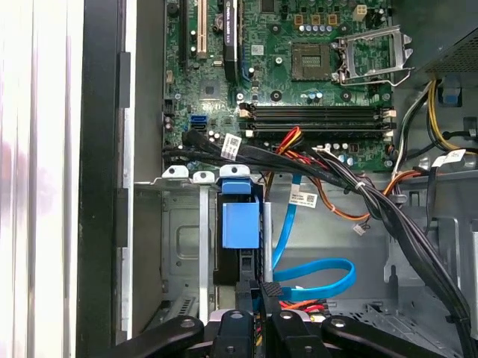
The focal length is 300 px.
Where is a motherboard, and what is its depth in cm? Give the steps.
Pixel: (255, 68)
Opposite edges: (165, 85), (390, 85)
Span in pixels = 390 - 165 = 225 px
Real span ≈ 24.1 cm
Distance from the camera = focal length * real span / span in pixels = 300 * 24.1 / 225 = 32.1 cm
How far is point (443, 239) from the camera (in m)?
0.289
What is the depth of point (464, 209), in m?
0.215
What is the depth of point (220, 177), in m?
0.173
